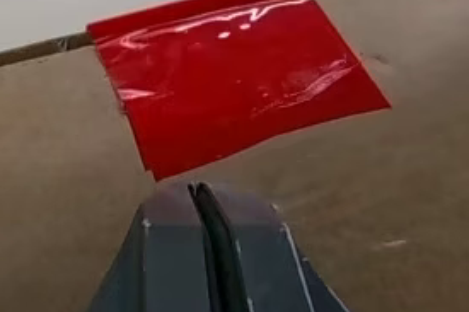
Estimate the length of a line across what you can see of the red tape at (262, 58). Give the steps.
Physical size: about 4.8 cm
Edge pixels: (119, 104), (340, 33)
Size in pixels = sqrt((340 - 119)^2 + (104 - 33)^2) = 232 px
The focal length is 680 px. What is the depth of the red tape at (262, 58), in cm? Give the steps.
Depth = focal length * physical size / size in pixels = 680 * 4.8 / 232 = 14.1 cm
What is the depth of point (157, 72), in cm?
13.6
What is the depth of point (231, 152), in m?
0.120
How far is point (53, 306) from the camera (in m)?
0.104
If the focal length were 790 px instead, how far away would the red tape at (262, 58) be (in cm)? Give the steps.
Depth = focal length * physical size / size in pixels = 790 * 4.8 / 232 = 16.3 cm
